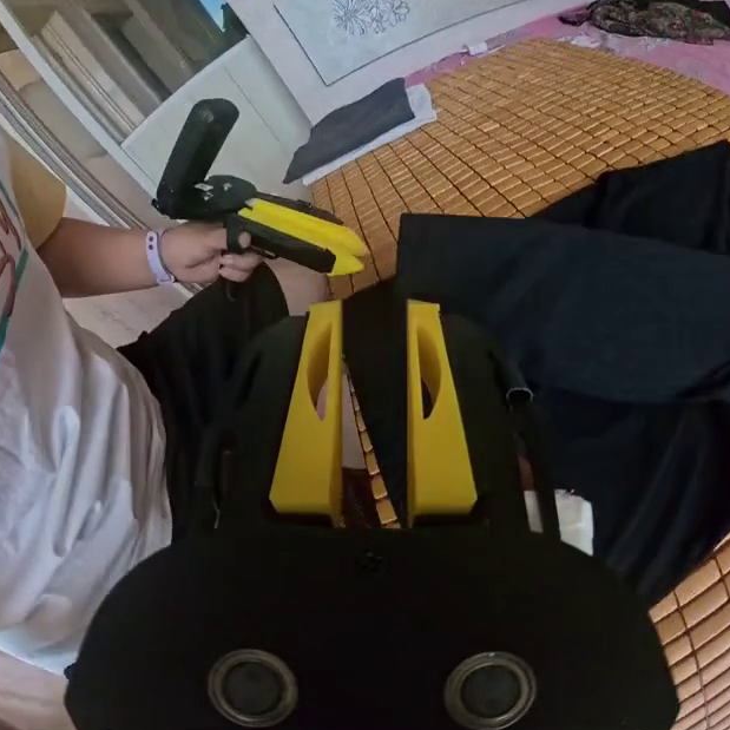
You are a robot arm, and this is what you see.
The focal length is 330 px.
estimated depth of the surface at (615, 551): 18 cm
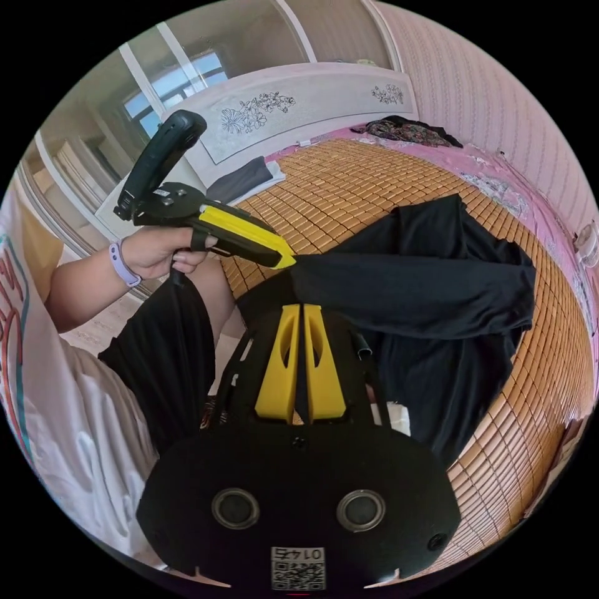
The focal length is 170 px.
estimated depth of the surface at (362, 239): 31 cm
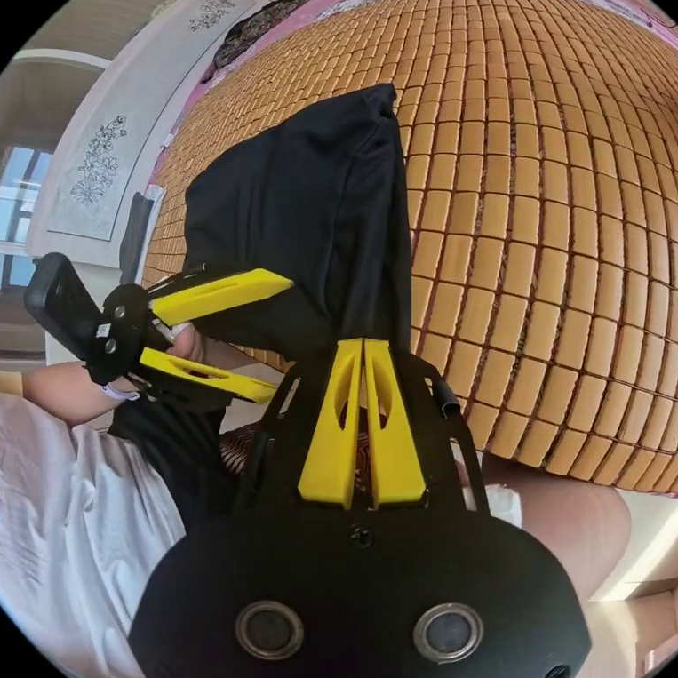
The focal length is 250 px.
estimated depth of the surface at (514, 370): 14 cm
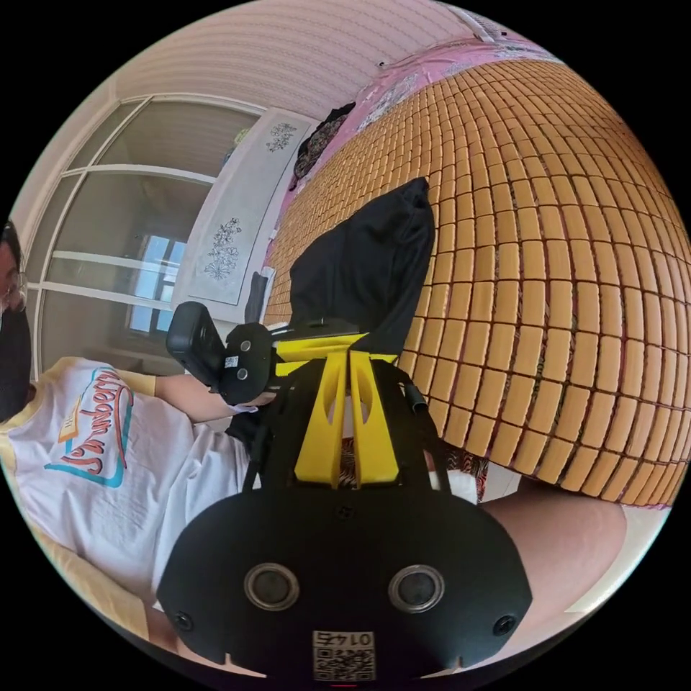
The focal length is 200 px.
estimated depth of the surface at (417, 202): 22 cm
